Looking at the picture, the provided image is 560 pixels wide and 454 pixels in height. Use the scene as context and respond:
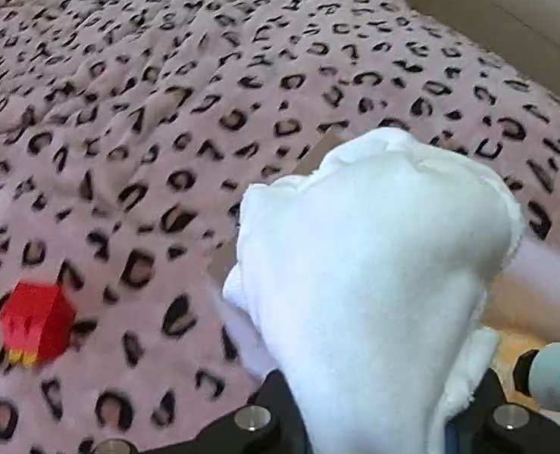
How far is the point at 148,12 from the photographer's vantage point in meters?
0.72

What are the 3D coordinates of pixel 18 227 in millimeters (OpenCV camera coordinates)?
(-275, 3, 430)

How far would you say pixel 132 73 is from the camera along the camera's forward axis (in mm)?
589

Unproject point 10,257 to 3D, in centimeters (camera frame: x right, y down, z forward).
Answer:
(-27.5, 3.3, 41.3)

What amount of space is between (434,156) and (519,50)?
4.180 feet

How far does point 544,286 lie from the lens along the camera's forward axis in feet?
0.66

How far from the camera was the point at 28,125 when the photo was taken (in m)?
0.53

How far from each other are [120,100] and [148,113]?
0.06m

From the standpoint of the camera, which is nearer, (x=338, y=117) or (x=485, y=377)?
(x=485, y=377)

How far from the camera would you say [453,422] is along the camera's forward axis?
0.07m

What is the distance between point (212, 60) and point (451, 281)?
588mm

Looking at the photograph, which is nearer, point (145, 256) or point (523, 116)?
point (145, 256)

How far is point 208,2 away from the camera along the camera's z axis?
72.2 centimetres

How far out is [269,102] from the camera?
52.9cm

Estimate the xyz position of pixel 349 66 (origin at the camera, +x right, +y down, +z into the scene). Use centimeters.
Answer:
(8.4, -20.5, 56.6)

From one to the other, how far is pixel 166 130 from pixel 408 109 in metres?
0.28

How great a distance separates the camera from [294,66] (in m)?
0.58

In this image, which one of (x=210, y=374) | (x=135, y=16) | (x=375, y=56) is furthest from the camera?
(x=135, y=16)

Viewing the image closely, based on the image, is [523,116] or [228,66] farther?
[228,66]

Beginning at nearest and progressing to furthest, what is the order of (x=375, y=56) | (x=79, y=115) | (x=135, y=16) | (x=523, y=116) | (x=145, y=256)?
(x=145, y=256), (x=523, y=116), (x=79, y=115), (x=375, y=56), (x=135, y=16)

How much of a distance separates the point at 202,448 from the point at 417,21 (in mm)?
737

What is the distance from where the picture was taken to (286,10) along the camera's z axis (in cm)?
69.2
